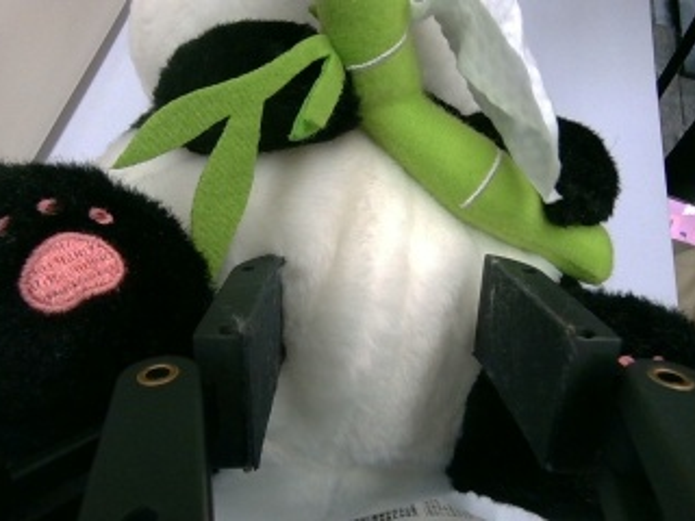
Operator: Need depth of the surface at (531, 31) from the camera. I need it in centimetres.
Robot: 26.2
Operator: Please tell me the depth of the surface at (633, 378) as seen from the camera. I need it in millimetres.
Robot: 65
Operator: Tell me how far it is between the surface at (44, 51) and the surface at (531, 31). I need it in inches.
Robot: 9.5
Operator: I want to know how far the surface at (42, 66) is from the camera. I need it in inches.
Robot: 7.8
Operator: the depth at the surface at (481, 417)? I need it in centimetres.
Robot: 10.1
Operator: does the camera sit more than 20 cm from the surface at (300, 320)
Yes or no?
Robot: No.
